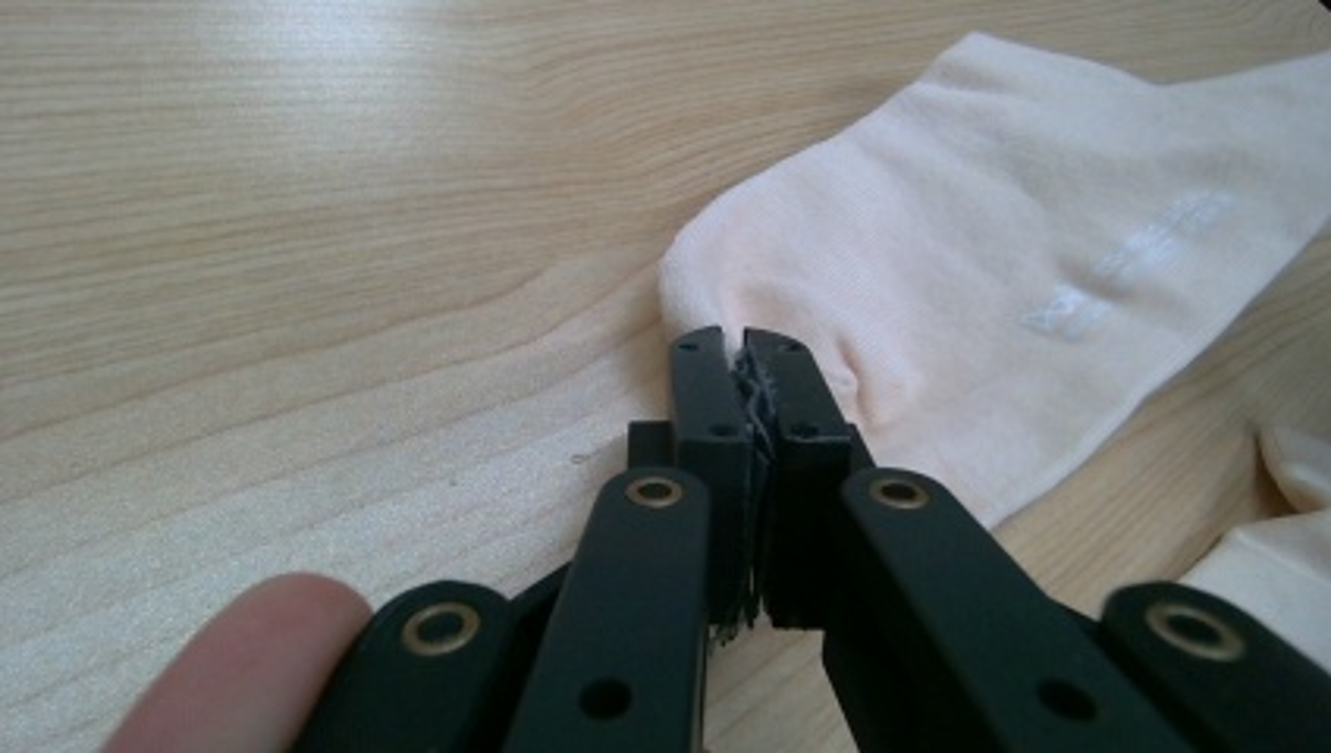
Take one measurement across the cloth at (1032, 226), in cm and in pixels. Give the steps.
True size ≈ 9.4 cm
Endpoints: (905, 90), (1169, 372)
Size in the image = √((1169 − 905)² + (372 − 90)²) = 386 px
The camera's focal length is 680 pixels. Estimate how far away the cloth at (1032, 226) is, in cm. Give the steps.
Depth = focal length × true size / size in the image = 680 × 9.4 / 386 = 16.6 cm
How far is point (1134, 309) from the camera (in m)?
0.169
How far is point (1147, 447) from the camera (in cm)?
15.5
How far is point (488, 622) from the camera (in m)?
0.060
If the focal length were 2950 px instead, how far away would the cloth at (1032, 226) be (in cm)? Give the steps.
Depth = focal length × true size / size in the image = 2950 × 9.4 / 386 = 71.8 cm
